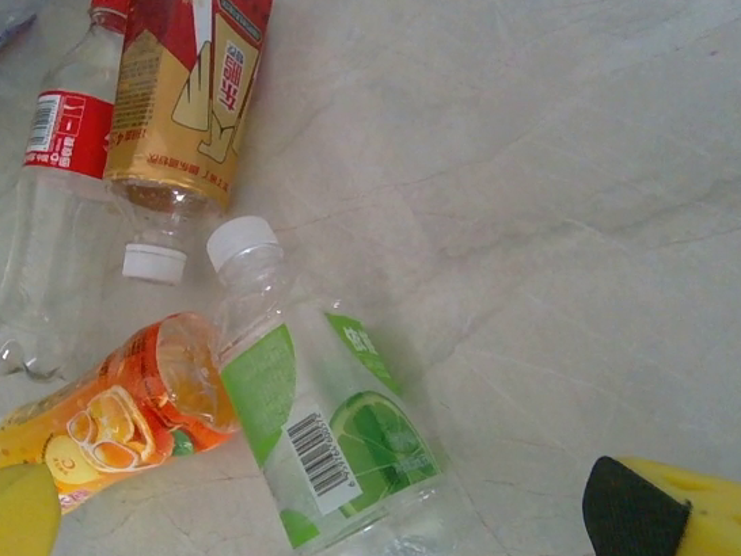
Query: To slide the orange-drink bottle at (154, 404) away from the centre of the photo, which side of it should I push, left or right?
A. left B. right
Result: B
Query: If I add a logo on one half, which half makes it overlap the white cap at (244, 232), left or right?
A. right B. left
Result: B
